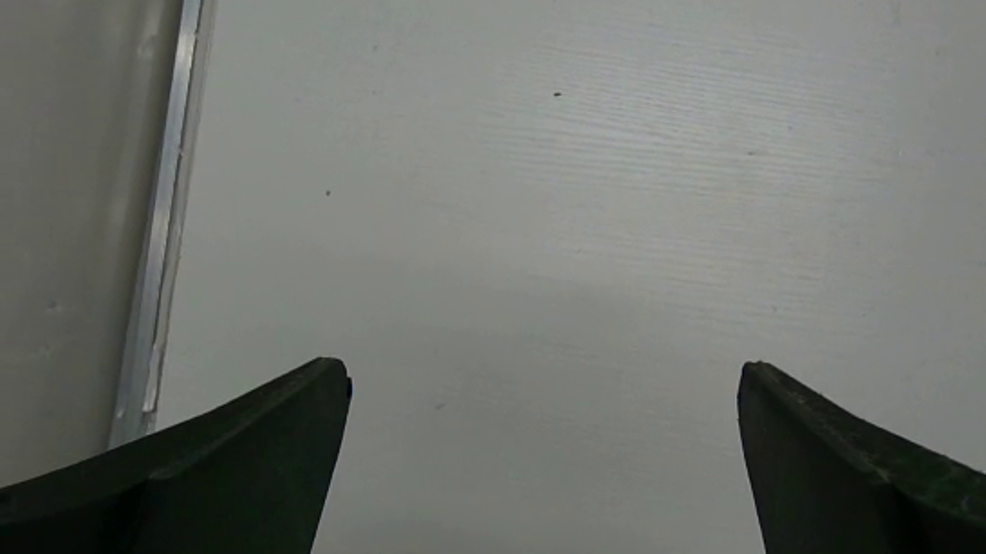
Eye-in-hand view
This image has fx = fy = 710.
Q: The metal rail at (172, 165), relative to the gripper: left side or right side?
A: Left
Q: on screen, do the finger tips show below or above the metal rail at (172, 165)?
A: Below
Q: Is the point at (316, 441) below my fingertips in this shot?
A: Yes
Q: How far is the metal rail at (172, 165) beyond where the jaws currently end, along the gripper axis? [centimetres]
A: 22.7 centimeters
